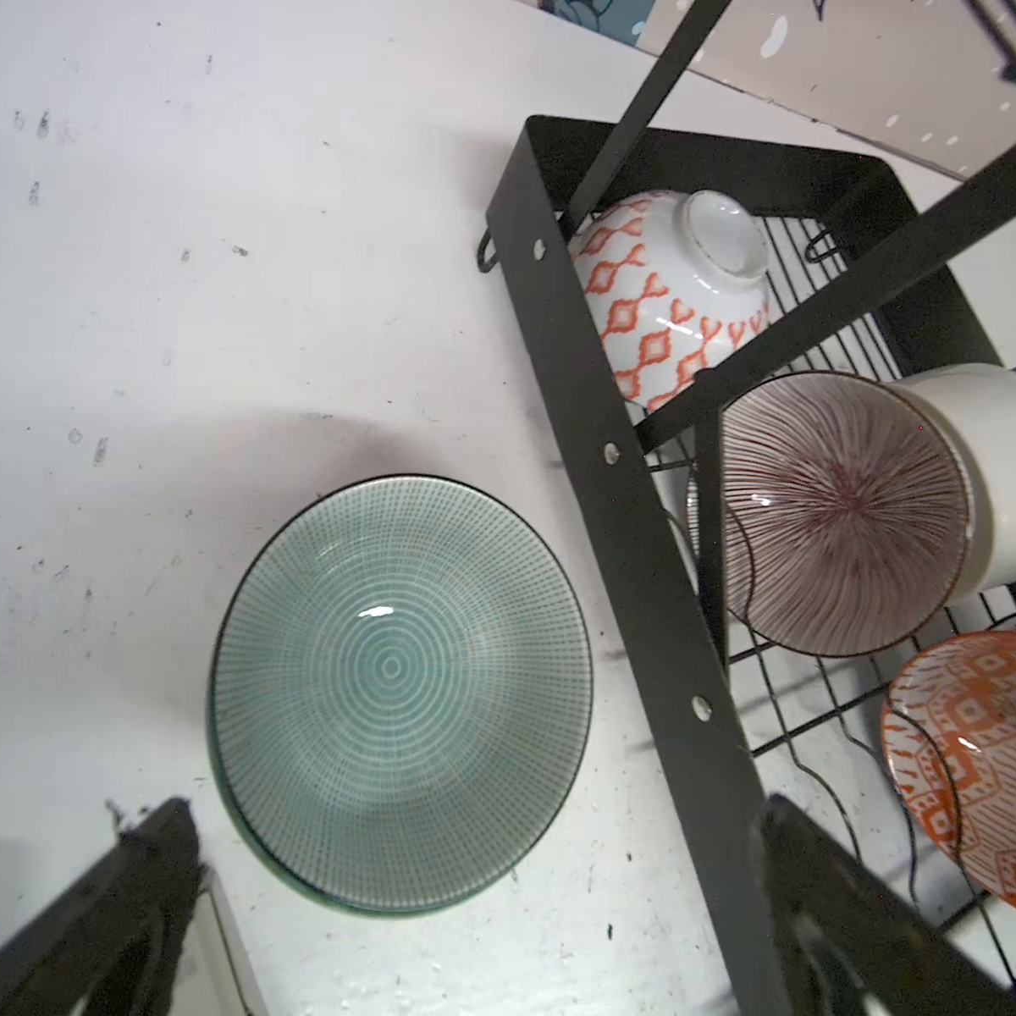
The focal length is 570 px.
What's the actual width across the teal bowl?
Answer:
11.2 centimetres
